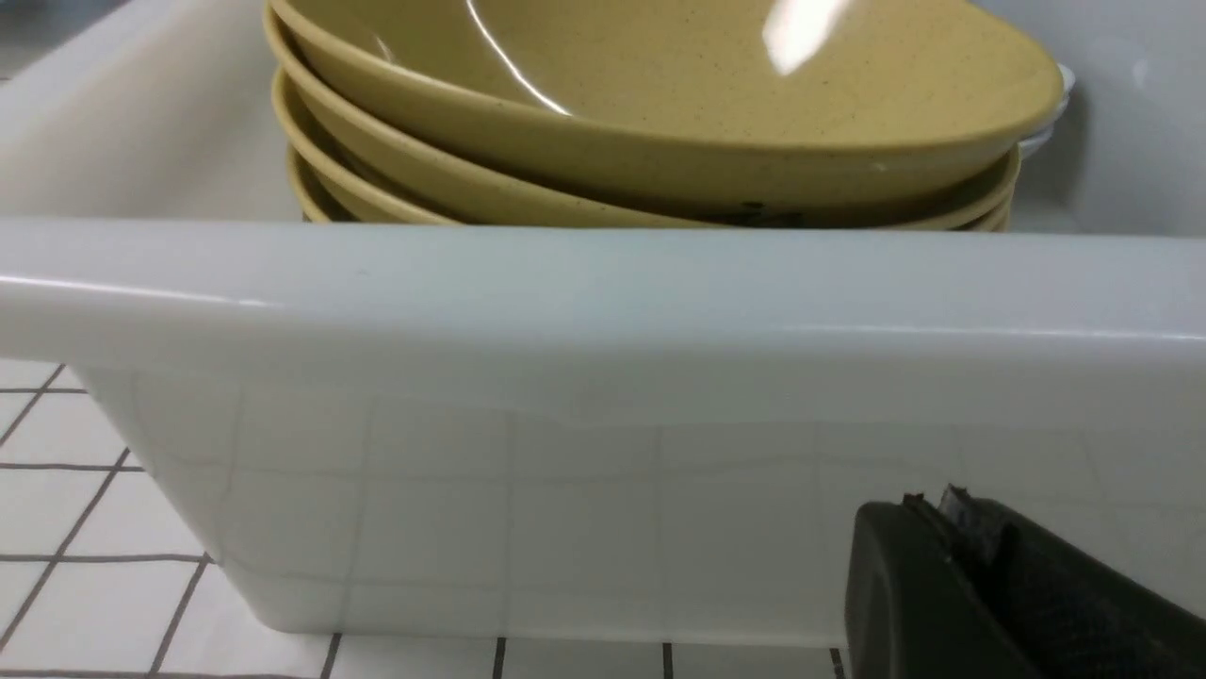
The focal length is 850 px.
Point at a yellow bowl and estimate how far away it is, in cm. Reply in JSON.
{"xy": [705, 109], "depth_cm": 33.3}
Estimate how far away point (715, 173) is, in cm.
17.6
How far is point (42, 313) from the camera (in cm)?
13.5
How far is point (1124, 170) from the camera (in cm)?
39.8
